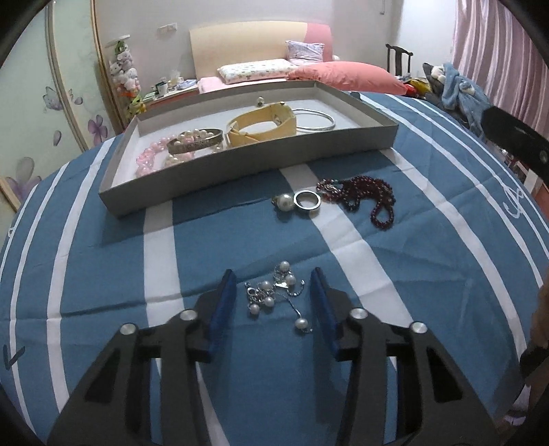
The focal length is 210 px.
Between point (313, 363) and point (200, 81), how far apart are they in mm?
2141

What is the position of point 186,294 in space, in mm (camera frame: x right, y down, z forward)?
(-55, 45, 120)

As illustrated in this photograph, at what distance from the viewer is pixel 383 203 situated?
0.17 meters

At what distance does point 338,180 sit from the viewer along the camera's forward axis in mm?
179

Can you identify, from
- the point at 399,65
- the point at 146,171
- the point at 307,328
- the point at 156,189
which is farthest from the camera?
the point at 399,65

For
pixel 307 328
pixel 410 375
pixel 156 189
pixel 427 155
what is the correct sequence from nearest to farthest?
pixel 410 375 → pixel 307 328 → pixel 156 189 → pixel 427 155

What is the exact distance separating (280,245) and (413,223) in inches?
4.61

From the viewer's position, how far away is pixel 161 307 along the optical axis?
11.4 cm

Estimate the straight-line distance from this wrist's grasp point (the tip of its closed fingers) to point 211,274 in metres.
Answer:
0.04

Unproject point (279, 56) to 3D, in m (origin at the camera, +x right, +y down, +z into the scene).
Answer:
(0.052, -1.699, 1.643)

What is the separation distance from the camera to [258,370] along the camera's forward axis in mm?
93

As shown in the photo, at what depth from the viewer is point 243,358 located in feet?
0.32

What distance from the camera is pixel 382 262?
0.13m

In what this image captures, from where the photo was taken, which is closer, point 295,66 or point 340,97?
point 340,97

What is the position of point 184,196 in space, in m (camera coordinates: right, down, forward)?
(-0.080, -0.024, 0.176)

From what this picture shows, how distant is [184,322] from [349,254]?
4.38 inches

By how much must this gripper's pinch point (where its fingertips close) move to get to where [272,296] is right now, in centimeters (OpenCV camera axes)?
(0.0, 0.9, -1.0)

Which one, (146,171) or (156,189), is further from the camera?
(146,171)

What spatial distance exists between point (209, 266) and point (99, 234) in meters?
0.13

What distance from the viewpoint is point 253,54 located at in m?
1.56

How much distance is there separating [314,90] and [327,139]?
0.22 meters

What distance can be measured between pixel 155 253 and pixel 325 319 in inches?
4.94

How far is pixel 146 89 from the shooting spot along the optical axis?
4.797 ft

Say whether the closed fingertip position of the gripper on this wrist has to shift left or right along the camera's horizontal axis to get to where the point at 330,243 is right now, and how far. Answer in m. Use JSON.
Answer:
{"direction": "right", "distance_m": 0.040}

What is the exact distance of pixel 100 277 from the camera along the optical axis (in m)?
0.12

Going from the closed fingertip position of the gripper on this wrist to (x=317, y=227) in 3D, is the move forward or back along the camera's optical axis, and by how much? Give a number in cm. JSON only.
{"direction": "forward", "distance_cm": 2.2}

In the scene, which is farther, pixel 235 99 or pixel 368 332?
pixel 235 99
